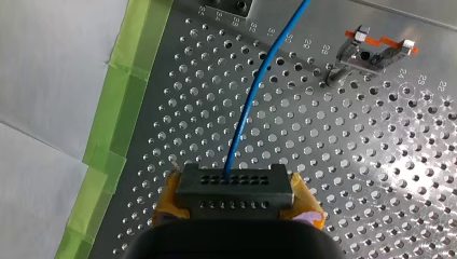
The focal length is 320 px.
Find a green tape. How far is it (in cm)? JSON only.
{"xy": [132, 59], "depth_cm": 37.2}
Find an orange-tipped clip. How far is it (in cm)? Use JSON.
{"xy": [404, 49], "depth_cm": 17.6}
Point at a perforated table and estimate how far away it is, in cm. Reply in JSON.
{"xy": [350, 162], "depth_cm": 34.3}
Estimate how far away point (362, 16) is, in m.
0.332
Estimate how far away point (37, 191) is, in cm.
40.6
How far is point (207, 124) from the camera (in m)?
0.363
